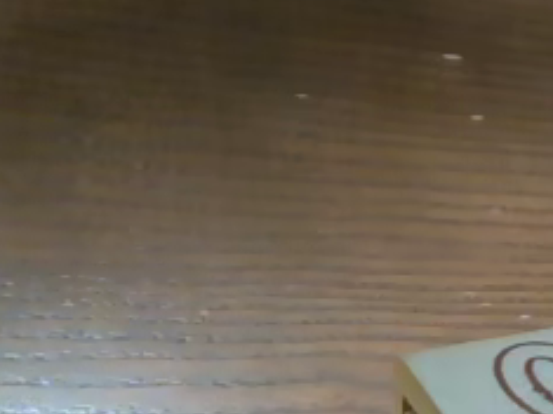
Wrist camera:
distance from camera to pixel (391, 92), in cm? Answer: about 20.0cm
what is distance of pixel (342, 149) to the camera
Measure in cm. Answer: about 19.7cm
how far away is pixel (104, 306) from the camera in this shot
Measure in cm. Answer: about 18.2cm
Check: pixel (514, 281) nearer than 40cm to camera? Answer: yep
